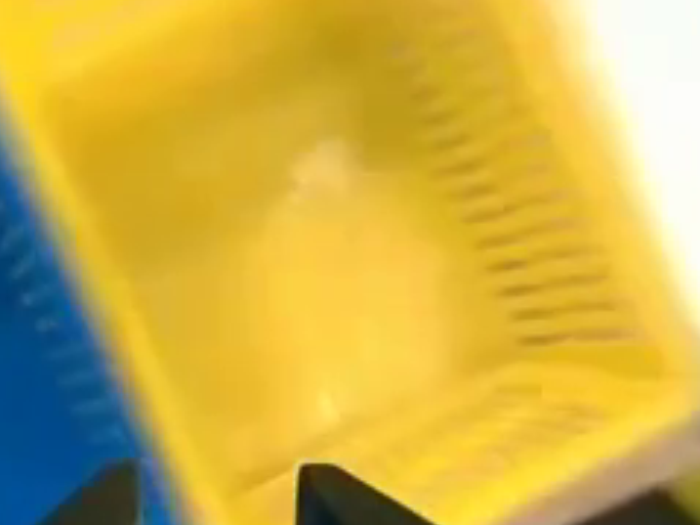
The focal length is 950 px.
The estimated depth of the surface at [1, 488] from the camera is 10 inches.
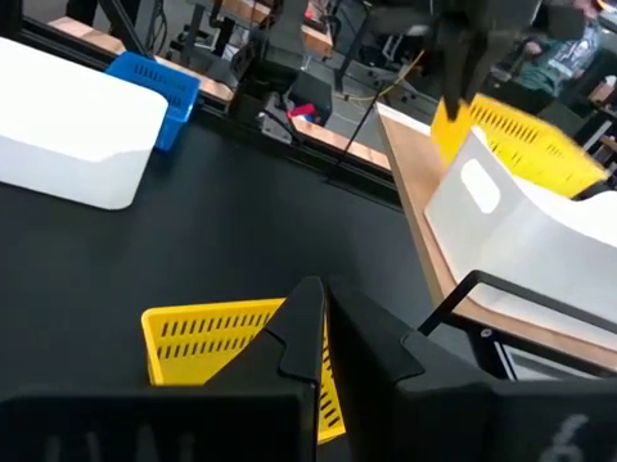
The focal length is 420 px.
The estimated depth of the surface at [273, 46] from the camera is 23 inches.
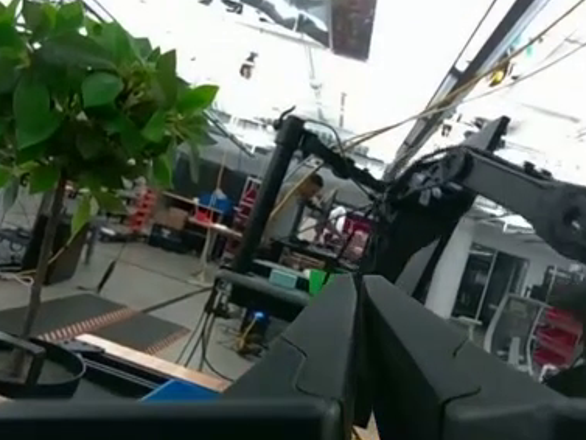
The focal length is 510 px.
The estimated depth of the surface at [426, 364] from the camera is 3 inches.
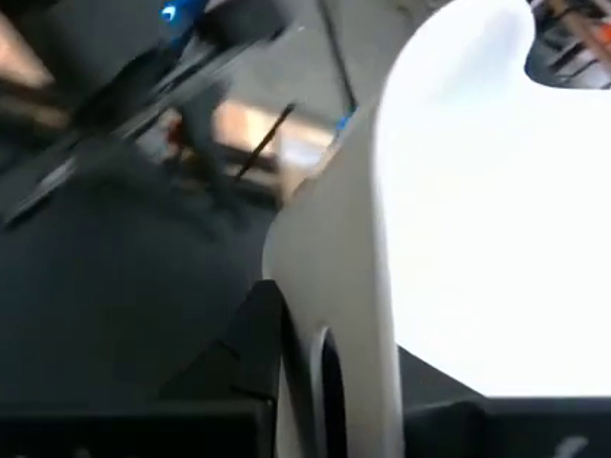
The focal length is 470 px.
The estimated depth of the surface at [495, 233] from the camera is 7 inches.
